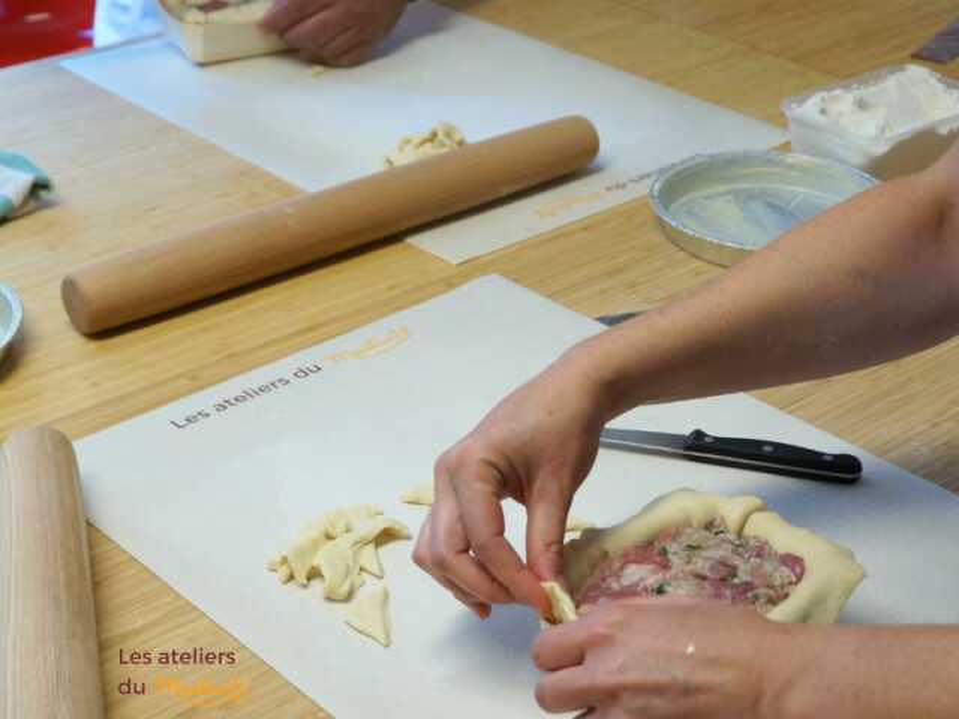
Between the raw minced meat filling located at (699, 569) and the metal pie tin located at (745, 198), the more distant from the lens is the metal pie tin.
Comparing the wooden rolling pin located at (322, 225) with the knife located at (740, 454), the nearer to the camera is the knife.
